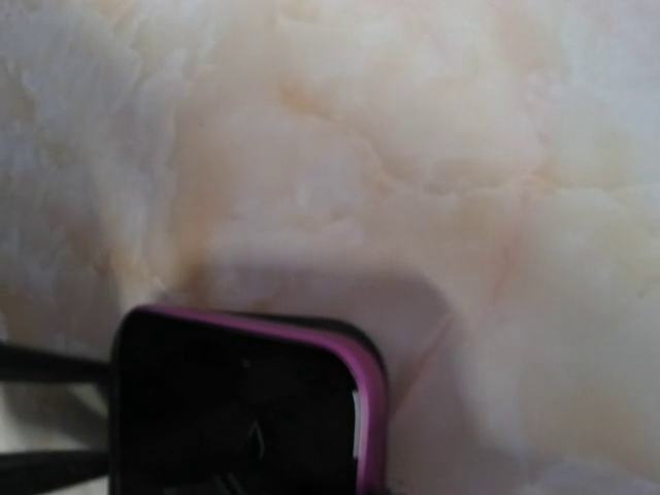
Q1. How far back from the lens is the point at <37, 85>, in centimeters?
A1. About 18.0cm

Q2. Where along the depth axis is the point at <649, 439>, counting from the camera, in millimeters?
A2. About 88mm

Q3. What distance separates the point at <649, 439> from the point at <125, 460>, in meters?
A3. About 0.119m

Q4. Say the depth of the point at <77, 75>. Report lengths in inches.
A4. About 6.7in

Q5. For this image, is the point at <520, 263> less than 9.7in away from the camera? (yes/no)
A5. Yes

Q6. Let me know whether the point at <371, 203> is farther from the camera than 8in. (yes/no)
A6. No

